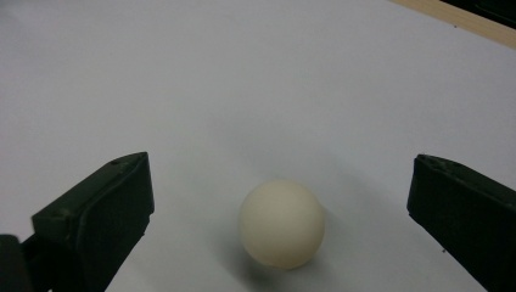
Looking at this photo, what's the depth of the cream ball? -> 11.1 centimetres
Let me know whether the cream ball exceeds 2 centimetres in width. (yes/no) -> yes
